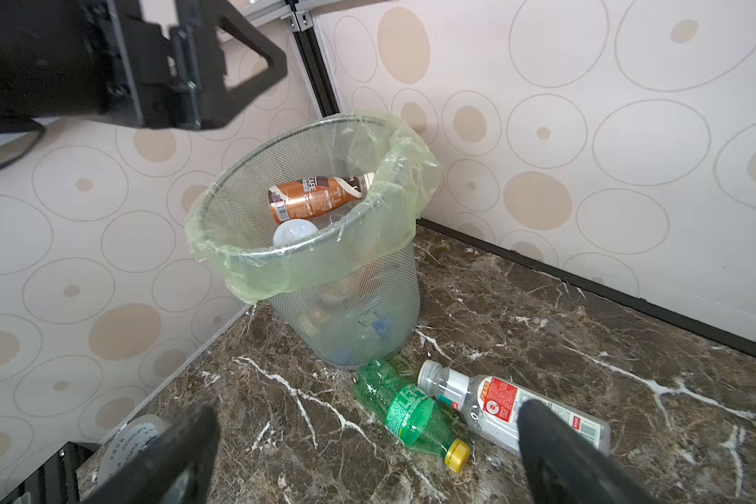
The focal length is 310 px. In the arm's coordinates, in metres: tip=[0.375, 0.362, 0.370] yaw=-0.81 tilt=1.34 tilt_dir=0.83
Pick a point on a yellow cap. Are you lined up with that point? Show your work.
Yellow cap: pixel (459, 452)
Going straight down, the gripper lands: below the picture
Error right in the picture ≈ 0.023 m
Error up in the picture ≈ 0.081 m
Picture right, in the arm's axes = (cos(yaw), sin(yaw)) = (cos(-0.81), sin(-0.81)) = (0.689, -0.724)
Picture up, in the arm's axes = (-sin(yaw), cos(yaw)) = (0.724, 0.689)
Move = error right · picture right + error up · picture up = 0.023 · (0.689, -0.724) + 0.081 · (0.724, 0.689) = (0.074, 0.039) m
New position = tip + move = (0.375, 0.362) + (0.074, 0.039) = (0.449, 0.401) m
Length of the move = √(0.074² + 0.039²) = 0.084 m
Lined up (within 0.02 m)? 0.084 ≥ 0.02, so no
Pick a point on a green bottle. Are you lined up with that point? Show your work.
Green bottle: pixel (410, 412)
Going straight down, the gripper lands: below the picture
Error right in the picture ≈ -0.025 m
Error up in the picture ≈ 0.119 m
Picture right, in the arm's axes = (cos(yaw), sin(yaw)) = (cos(-0.81), sin(-0.81)) = (0.689, -0.724)
Picture up, in the arm's axes = (-sin(yaw), cos(yaw)) = (0.724, 0.689)
Move = error right · picture right + error up · picture up = -0.025 · (0.689, -0.724) + 0.119 · (0.724, 0.689) = (0.069, 0.100) m
New position = tip + move = (0.375, 0.362) + (0.069, 0.100) = (0.444, 0.462) m
Length of the move = √(0.069² + 0.100²) = 0.121 m
Lined up (within 0.02 m)? 0.121 ≥ 0.02, so no
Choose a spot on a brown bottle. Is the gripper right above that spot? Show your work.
Brown bottle: pixel (305, 198)
Going straight down, the gripper lands: below the picture
Error right in the picture ≈ -0.130 m
Error up in the picture ≈ 0.345 m
Picture right, in the arm's axes = (cos(yaw), sin(yaw)) = (cos(-0.81), sin(-0.81)) = (0.689, -0.724)
Picture up, in the arm's axes = (-sin(yaw), cos(yaw)) = (0.724, 0.689)
Move = error right · picture right + error up · picture up = -0.130 · (0.689, -0.724) + 0.345 · (0.724, 0.689) = (0.160, 0.332) m
New position = tip + move = (0.375, 0.362) + (0.160, 0.332) = (0.535, 0.694) m
Length of the move = √(0.160² + 0.332²) = 0.369 m
Lined up (within 0.02 m)? 0.369 ≥ 0.02, so no
